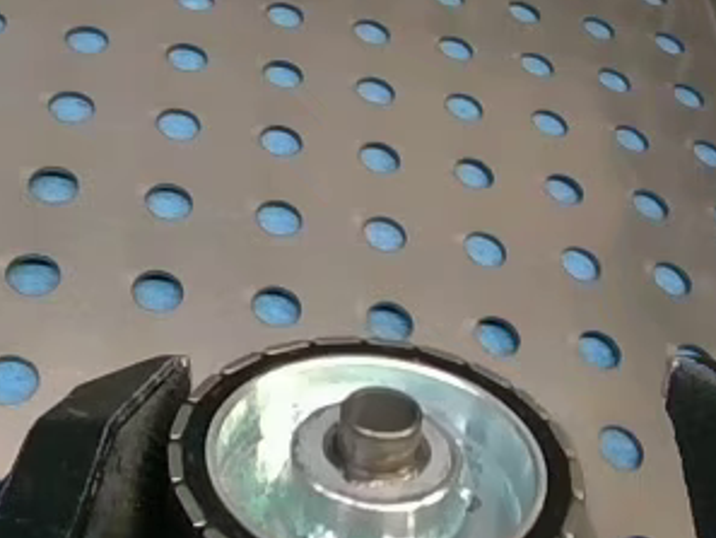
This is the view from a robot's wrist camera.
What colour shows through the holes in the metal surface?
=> Blue shows through the holes.
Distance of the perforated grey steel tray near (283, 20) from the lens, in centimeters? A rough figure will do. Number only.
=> 17
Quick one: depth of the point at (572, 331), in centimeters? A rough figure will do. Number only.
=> 14
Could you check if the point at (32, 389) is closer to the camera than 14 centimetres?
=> Yes.
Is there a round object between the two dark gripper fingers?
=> Yes, there is.
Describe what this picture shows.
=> A round metallic part with a dark ridged rim and a short central tube sits between two black gripper fingers, in front of a grey metal sheet with rows of holes.
